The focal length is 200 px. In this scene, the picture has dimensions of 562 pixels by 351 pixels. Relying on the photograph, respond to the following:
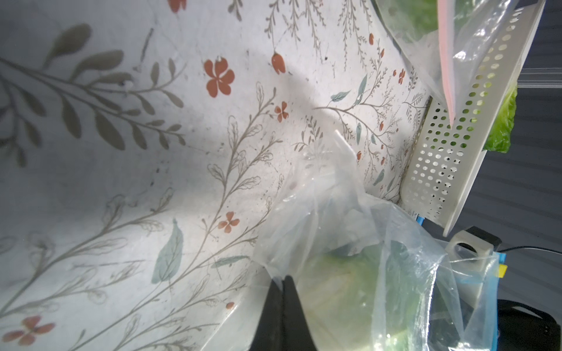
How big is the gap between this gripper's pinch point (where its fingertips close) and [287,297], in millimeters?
18

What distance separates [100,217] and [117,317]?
5.3cm

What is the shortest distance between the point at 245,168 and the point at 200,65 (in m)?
0.06

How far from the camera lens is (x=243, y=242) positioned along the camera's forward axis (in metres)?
0.14

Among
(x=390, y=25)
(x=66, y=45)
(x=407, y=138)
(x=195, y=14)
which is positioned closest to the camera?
(x=66, y=45)

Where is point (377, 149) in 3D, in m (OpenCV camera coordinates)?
(0.124, -0.031, 0.251)

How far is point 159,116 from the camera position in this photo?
0.279 ft

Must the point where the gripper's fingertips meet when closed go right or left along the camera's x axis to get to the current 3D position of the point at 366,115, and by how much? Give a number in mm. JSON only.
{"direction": "right", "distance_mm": 89}

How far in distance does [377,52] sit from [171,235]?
0.716 ft

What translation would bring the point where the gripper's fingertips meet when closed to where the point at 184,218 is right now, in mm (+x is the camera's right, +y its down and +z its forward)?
(-52, -29, 11)

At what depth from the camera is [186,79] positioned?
0.09 meters

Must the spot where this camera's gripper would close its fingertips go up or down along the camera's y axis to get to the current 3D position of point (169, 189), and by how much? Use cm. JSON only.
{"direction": "up", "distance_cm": 4.4}

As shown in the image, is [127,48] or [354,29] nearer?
[127,48]

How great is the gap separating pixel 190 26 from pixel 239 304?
17.3 cm

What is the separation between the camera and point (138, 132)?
0.08m

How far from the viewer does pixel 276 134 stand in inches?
5.18

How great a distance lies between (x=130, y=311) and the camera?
10.1 centimetres

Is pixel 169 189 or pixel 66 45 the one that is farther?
pixel 169 189

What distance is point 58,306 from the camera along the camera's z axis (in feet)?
0.27

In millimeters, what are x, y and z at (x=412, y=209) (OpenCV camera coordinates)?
(238, 58, 355)

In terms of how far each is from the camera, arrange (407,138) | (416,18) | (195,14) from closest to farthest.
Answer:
1. (195,14)
2. (416,18)
3. (407,138)

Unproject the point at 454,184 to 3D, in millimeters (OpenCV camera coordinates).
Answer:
(259, 13, 294)

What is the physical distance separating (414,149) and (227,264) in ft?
1.22

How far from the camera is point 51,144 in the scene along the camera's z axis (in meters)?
0.07

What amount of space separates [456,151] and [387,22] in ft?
0.78

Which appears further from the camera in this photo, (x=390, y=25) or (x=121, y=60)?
(x=390, y=25)

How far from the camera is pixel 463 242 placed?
8.87 inches
